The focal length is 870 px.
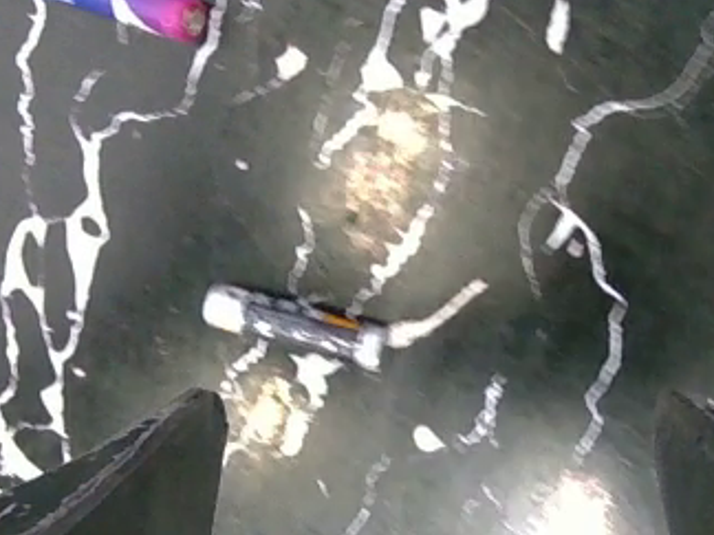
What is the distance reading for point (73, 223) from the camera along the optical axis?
0.726ft

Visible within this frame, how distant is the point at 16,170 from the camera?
0.737 feet

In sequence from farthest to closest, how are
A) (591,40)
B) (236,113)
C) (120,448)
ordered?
1. (236,113)
2. (591,40)
3. (120,448)

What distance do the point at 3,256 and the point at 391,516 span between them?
118 millimetres

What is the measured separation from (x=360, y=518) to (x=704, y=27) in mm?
134

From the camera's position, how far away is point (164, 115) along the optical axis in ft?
0.686

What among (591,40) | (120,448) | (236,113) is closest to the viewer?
(120,448)

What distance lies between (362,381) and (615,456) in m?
0.060

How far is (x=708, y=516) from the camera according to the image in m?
0.114

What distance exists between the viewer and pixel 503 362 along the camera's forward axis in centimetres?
18.9

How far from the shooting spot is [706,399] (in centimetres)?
17.6

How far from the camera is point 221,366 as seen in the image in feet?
0.700

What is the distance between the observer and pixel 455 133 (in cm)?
18.6

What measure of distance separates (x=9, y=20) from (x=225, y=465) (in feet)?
0.393

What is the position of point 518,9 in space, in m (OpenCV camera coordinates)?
(0.034, -0.053, 0.179)

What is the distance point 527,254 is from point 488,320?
0.017 meters

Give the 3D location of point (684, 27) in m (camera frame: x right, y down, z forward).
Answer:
(0.065, -0.048, 0.168)

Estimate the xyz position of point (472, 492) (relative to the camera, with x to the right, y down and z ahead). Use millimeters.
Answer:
(27, 52, 196)

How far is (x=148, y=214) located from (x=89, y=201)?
16 millimetres

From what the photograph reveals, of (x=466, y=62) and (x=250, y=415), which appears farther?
(x=250, y=415)

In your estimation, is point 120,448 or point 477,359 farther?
point 477,359

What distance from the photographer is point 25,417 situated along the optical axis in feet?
0.770
